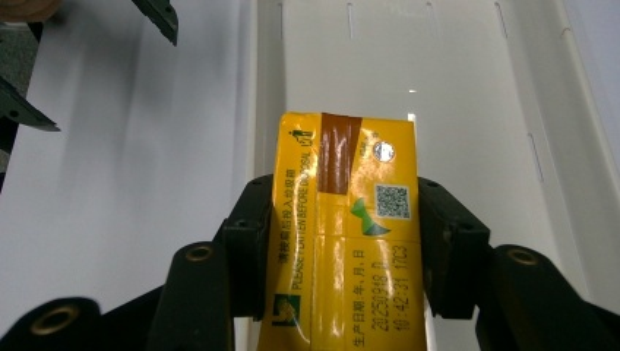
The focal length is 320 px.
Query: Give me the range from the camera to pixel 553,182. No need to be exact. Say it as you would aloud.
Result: Two hundred eight millimetres.
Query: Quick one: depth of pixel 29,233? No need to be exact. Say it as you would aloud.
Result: One hundred ninety-nine millimetres.
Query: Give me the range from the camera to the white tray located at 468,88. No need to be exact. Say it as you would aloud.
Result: Two hundred thirty-five millimetres.
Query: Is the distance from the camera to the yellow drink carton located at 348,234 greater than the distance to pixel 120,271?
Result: No.
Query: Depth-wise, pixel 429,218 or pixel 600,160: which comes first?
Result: Pixel 429,218.
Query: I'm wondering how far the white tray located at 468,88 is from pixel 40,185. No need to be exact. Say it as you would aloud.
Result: Three hundred six millimetres.
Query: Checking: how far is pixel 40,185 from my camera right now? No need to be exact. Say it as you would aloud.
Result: Two hundred ten millimetres.
